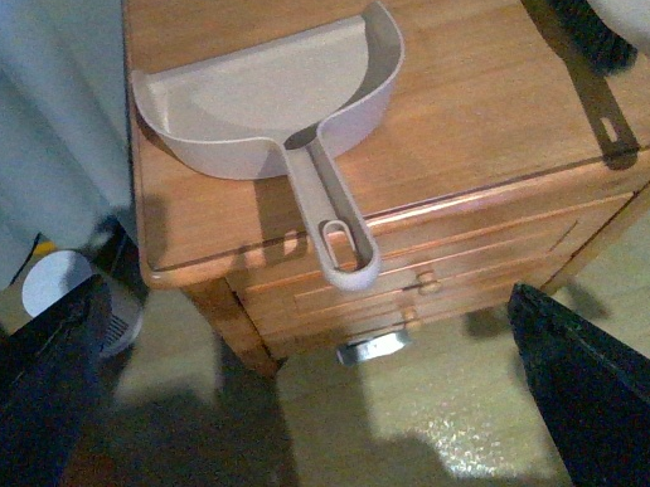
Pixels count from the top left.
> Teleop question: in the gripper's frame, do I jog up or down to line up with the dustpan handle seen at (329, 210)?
down
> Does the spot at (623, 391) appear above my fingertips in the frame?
no
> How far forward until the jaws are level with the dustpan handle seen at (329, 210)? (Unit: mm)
approximately 177 millimeters
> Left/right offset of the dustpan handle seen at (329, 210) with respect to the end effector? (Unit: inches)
1.2 inches to the right
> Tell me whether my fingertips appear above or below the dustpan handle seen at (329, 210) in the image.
below
